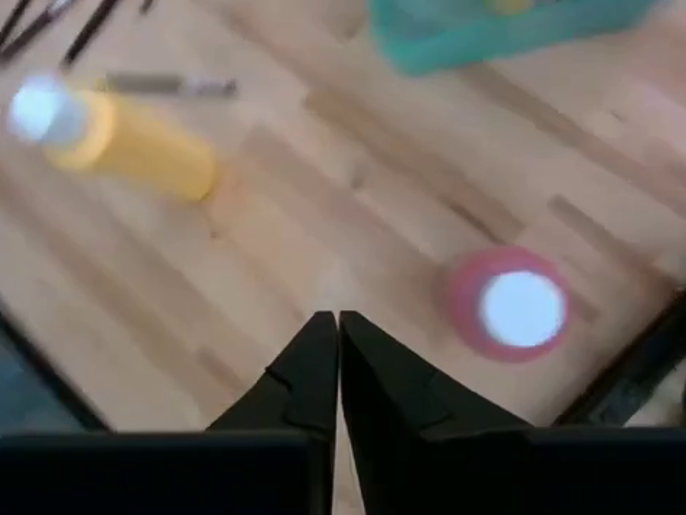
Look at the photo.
The estimated depth of the surface at 598,327 from the camera is 324 millimeters.
The z-distance from the camera to the surface at 367,164 is 350 millimeters.
Seen from the camera, of the surface at 678,234 and the surface at 293,370 the further one is the surface at 678,234.
Taking depth into account, the surface at 212,150 and the surface at 678,234 are 329 millimeters apart.
Subtracting the depth of the surface at 271,411 from that of the surface at 212,150 gives 307 millimeters.
The camera is separated from the surface at 638,254 by 321 millimeters.
